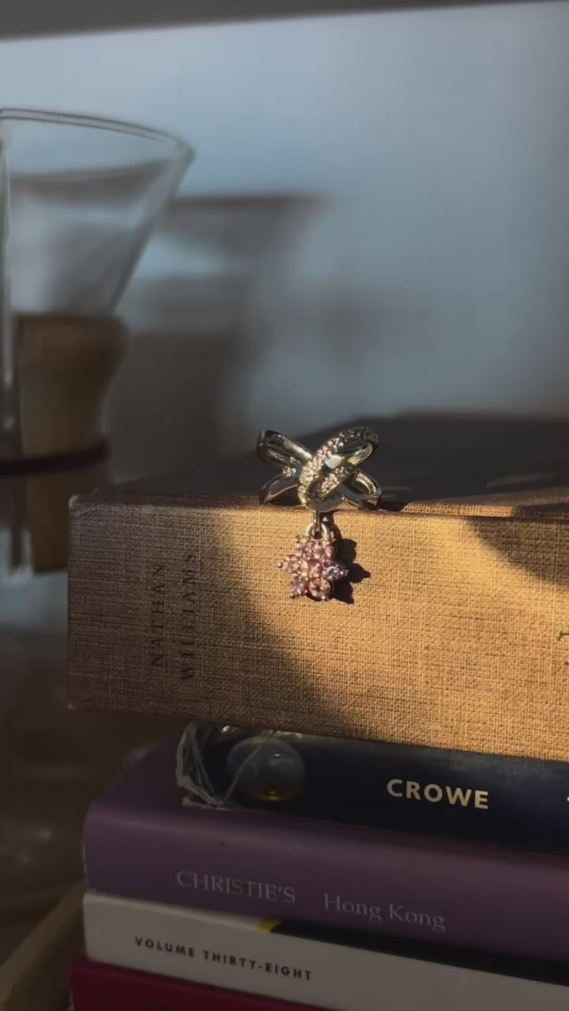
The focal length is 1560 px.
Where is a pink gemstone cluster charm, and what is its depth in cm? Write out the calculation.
Pixel: (314, 564)
Edges: (310, 599), (317, 524)
Span in the image = sqrt((317 - 310)^2 + (599 - 524)^2) = 75 px
True span: about 1.1 cm
Distance = focal length * true span / span in the image = 1560 * 1.1 / 75 = 22.9 cm
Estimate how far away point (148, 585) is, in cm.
24.3
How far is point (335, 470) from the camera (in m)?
0.233
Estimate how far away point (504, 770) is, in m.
0.252
